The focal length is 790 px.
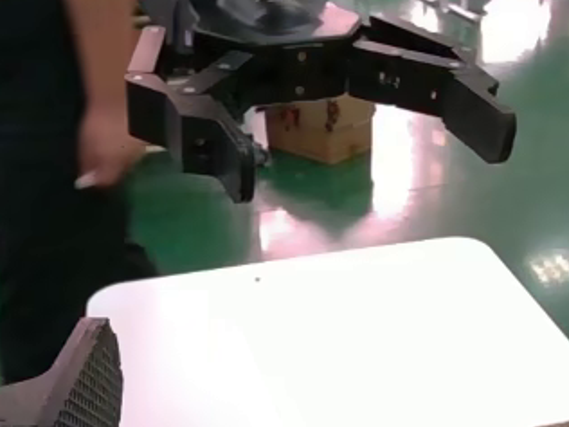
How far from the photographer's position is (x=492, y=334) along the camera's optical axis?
0.91 metres

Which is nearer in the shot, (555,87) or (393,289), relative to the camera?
(393,289)

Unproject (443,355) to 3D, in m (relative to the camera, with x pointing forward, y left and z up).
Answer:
(0.878, -0.182, -0.163)

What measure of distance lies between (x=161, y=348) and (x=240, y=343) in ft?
0.30

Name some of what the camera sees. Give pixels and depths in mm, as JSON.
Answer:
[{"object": "white desk", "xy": [339, 355], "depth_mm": 886}]

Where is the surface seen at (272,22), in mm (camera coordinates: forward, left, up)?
(354, 5, 82)

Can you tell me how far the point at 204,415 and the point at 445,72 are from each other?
0.57m

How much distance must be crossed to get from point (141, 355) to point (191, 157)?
63.1 cm

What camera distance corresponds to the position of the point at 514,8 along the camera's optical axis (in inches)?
179.96

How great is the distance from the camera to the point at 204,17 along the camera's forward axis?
35.8 centimetres

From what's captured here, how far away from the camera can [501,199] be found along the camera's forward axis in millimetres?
2588

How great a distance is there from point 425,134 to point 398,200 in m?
0.57

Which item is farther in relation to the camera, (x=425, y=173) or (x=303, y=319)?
(x=425, y=173)

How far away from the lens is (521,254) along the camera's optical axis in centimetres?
226.3

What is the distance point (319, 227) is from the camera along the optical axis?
98.16 inches

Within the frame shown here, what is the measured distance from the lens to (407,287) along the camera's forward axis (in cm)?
100.9

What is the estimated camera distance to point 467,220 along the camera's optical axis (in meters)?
2.48

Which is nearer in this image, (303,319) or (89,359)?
(89,359)
